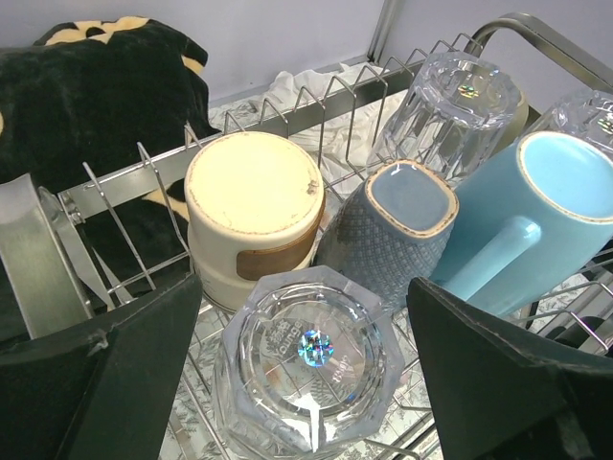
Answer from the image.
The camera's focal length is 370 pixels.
If I pad the canvas so the light blue cup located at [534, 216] ends up centred, which side needs no padding, right or left?
a) right
b) left
-> b
Scanning the image like a line of English text, which would you come to first, the light blue cup or the mug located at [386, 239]?
a) the light blue cup
b) the mug
-> b
